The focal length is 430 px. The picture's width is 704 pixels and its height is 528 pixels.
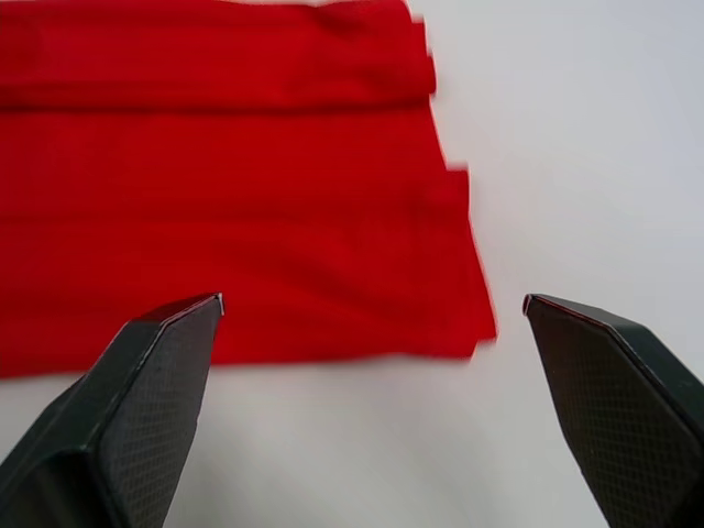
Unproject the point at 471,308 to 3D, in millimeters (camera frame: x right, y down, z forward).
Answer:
(44, 18, 161)

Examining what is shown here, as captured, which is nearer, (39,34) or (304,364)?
(304,364)

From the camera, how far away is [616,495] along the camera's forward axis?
0.227 feet

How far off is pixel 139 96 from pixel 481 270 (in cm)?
17.1

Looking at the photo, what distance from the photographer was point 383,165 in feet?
0.626

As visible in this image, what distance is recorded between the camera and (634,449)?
6.5cm

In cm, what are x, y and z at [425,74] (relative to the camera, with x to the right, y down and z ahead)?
(3.4, -9.1, 20.9)

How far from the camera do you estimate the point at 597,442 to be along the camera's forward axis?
0.243ft

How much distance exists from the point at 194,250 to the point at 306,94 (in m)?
0.091

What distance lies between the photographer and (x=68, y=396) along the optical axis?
0.059 meters

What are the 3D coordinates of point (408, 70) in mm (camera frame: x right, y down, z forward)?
(26, -92, 208)

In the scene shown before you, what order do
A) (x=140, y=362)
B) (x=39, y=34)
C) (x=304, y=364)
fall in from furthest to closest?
(x=39, y=34) > (x=304, y=364) > (x=140, y=362)

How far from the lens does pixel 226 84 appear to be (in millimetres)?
202

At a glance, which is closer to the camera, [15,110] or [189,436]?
[189,436]

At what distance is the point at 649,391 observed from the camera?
6.1cm

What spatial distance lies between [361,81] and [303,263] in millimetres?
98

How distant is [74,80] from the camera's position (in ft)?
0.646

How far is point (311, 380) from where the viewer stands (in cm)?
14.5

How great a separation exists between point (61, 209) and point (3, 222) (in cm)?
2.2

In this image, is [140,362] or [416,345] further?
[416,345]

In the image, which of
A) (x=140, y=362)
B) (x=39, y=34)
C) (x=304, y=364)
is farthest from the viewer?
(x=39, y=34)

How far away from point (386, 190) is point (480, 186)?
0.137 ft
